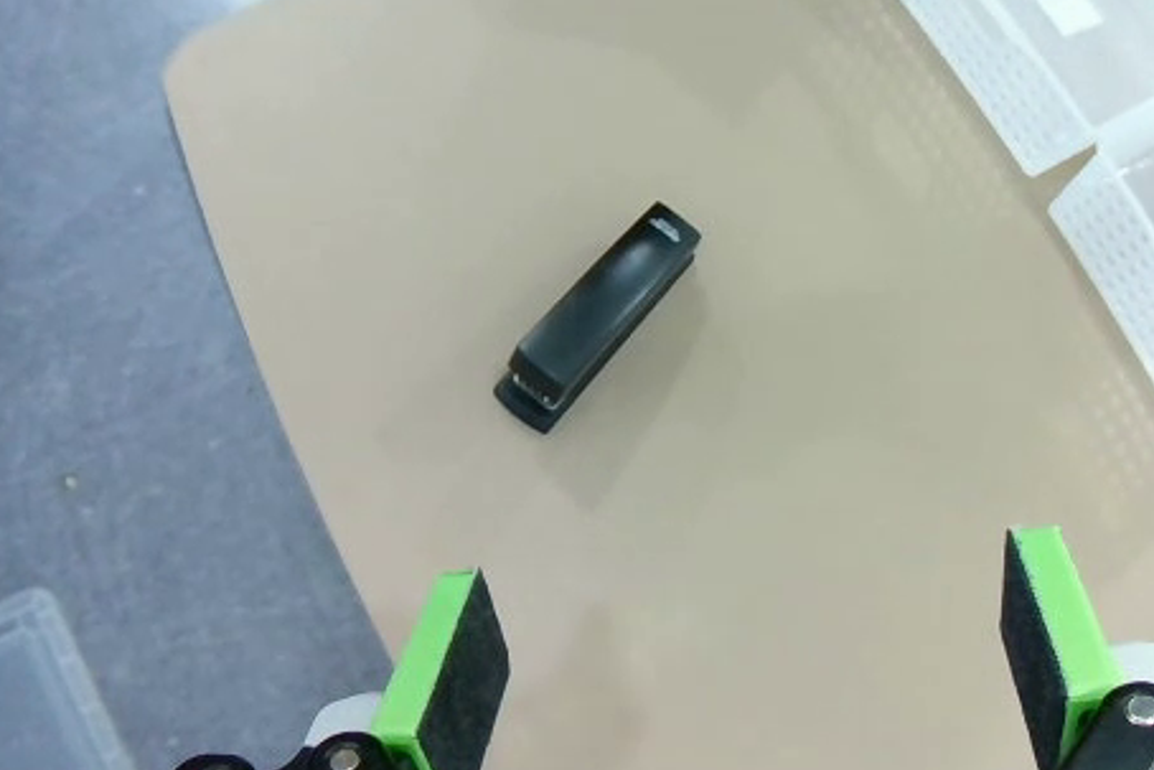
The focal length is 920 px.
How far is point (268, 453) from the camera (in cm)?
125.8
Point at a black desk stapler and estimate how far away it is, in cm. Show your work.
Location: (601, 311)
Opposite edges: (512, 412), (677, 216)
Size in the image = sqrt((677 - 512)^2 + (412 - 216)^2) = 256 px
Physical size: about 11.9 cm
Distance from the camera = focal length * physical size / size in the image = 920 * 11.9 / 256 = 42.8 cm
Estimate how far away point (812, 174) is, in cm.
50.3
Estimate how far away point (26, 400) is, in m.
1.206
